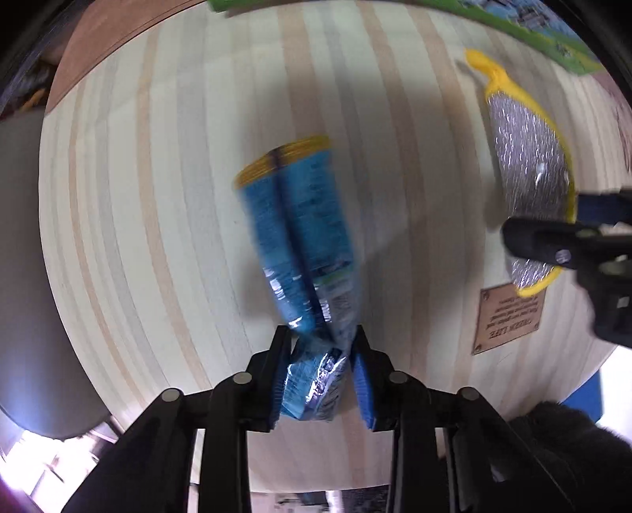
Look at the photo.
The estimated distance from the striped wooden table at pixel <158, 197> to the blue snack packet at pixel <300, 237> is 7 cm.
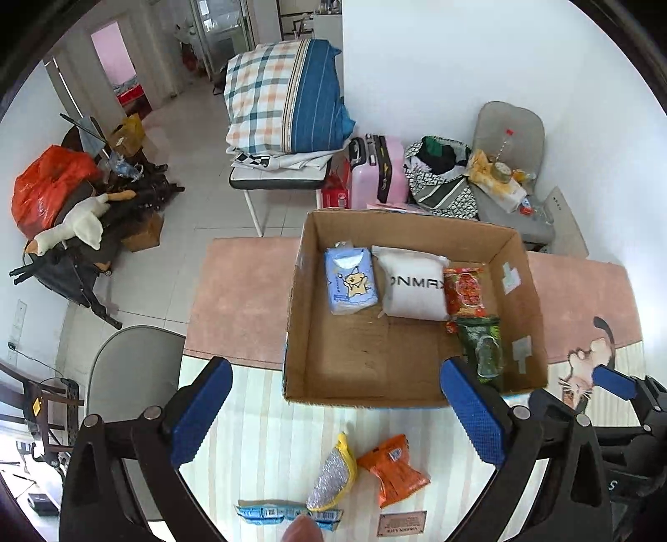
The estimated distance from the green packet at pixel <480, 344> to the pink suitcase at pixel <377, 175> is 76 cm.
